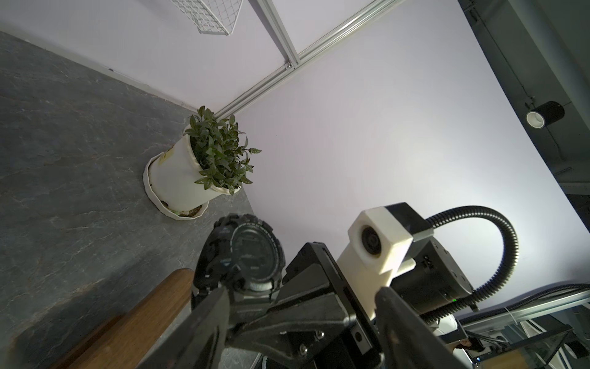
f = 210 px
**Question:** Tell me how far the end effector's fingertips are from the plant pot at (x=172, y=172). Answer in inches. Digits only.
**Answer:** 16.3

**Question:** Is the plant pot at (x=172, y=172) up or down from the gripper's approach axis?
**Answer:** down

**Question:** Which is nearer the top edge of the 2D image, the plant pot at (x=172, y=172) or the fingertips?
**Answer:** the plant pot at (x=172, y=172)

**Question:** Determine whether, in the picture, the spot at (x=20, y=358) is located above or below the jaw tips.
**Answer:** below

